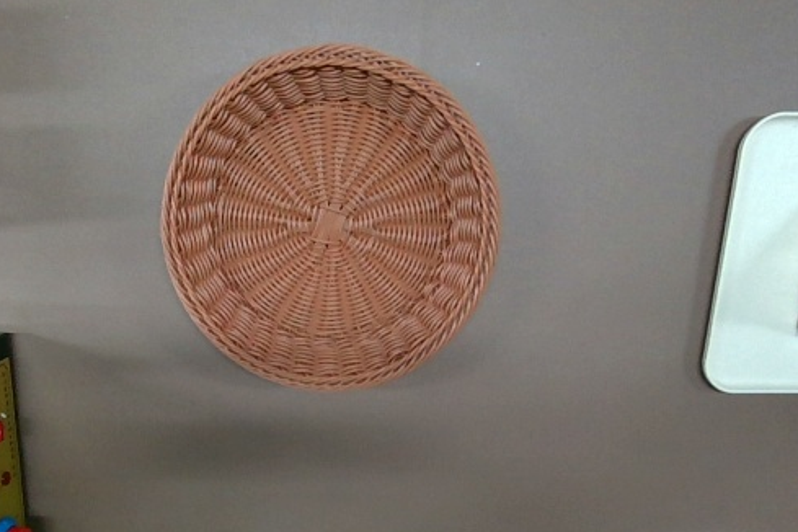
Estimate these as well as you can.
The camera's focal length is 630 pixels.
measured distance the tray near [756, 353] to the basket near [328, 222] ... 0.447 m
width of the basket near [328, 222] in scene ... 0.289 m
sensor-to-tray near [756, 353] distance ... 0.630 m
